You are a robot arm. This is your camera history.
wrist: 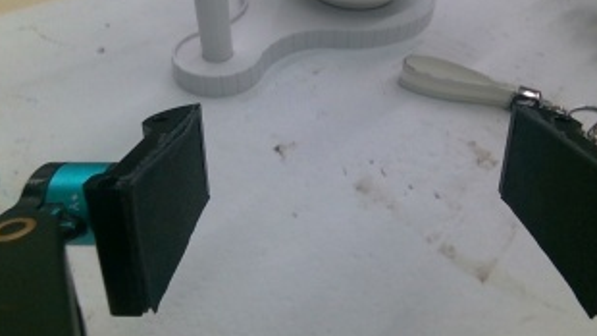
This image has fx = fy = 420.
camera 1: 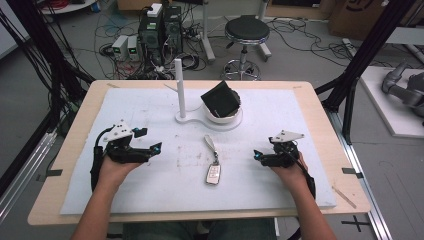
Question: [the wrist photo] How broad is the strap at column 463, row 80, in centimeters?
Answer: 2.3 centimetres

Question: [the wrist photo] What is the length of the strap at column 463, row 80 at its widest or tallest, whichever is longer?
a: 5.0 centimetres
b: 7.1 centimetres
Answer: b: 7.1 centimetres

